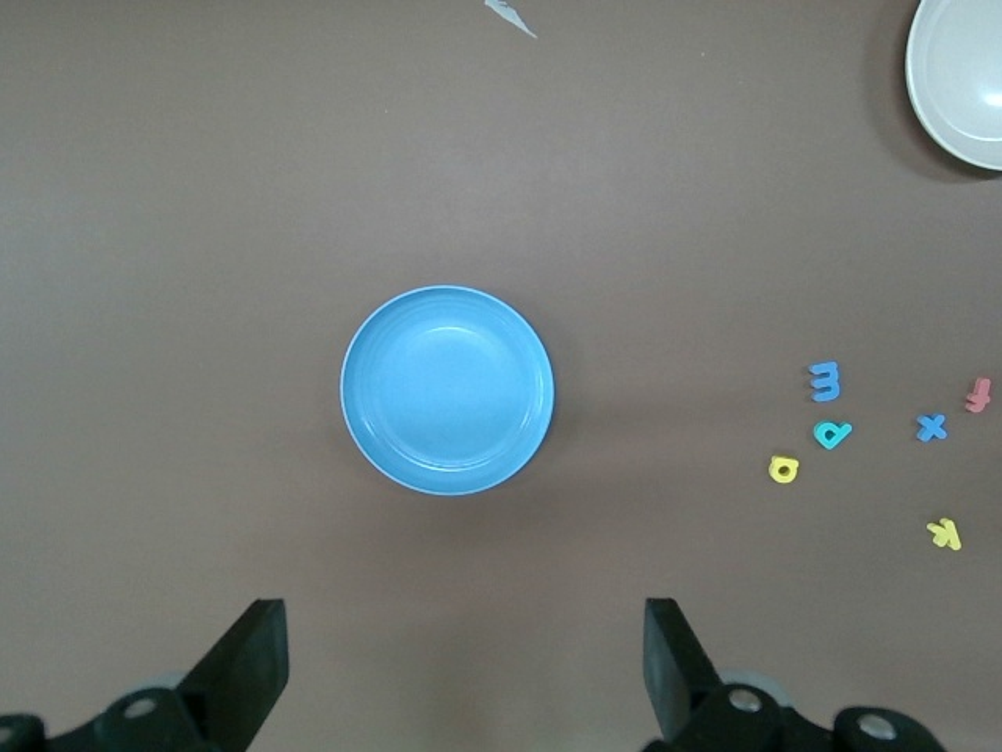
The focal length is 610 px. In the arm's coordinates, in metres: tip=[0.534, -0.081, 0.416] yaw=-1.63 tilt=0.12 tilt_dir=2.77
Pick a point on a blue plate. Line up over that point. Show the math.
Blue plate: pixel (446, 375)
Where the gripper would land: (510, 362)
Gap right in the image ≈ -0.060 m
Gap up in the image ≈ -0.013 m
Image right, in the arm's axes = (cos(yaw), sin(yaw)) = (cos(-1.63), sin(-1.63)) = (-0.059, -0.998)
Image up, in the arm's axes = (-sin(yaw), cos(yaw)) = (0.998, -0.059)
Move = gap right * image right + gap up * image up = -0.060 * (-0.059, -0.998) + (-0.013) * (0.998, -0.059) = (-0.009, 0.061) m
New position = tip + move = (0.534, -0.081) + (-0.009, 0.061) = (0.525, -0.020) m
Length of the move = sqrt((-0.009)^2 + 0.061^2) = 0.062 m
Lined up before the move (within 0.02 m)? 0.062 >= 0.02, so no
